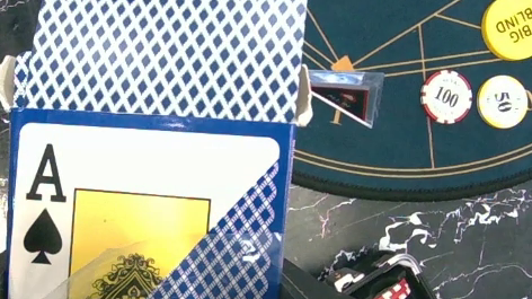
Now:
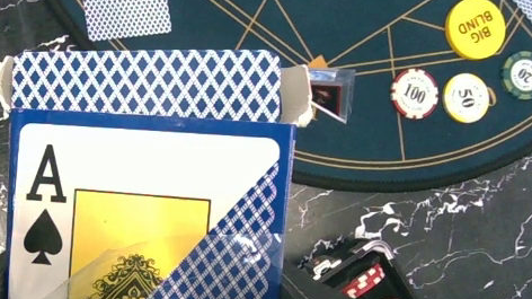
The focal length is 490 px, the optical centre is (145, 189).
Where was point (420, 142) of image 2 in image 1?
[452, 149]
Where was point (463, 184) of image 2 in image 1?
[497, 193]
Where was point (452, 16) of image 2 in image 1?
[489, 13]
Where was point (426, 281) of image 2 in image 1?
[454, 296]
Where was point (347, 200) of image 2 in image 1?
[372, 209]
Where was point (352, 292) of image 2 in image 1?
out of view
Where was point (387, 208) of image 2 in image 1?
[414, 218]
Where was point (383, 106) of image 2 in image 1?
[412, 110]
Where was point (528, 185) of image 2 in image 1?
out of view
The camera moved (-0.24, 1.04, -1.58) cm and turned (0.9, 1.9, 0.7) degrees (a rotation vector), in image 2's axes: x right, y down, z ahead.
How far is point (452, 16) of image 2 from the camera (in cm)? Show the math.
Same point in image 1: (489, 13)
Lens distortion: too large to triangulate
Estimated depth ≈ 39.2 cm
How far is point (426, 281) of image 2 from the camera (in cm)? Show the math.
Same point in image 1: (454, 296)
Lens distortion: small
With the camera's turn undone = (454, 296) rotated by (-0.9, -1.9, -0.7) degrees = (434, 298)
Shift in y = 298 − 281 = 17 px
Pixels from centre = 298 − 189 = 109 px
Depth = (focal length × move down − pixels from centre × move ahead) / shift = (490 × 1.04 − 109 × (-1.58)) / 17 = (509.6 − (-172.22)) / 17 = 681.82 / 17 = 40.1 cm
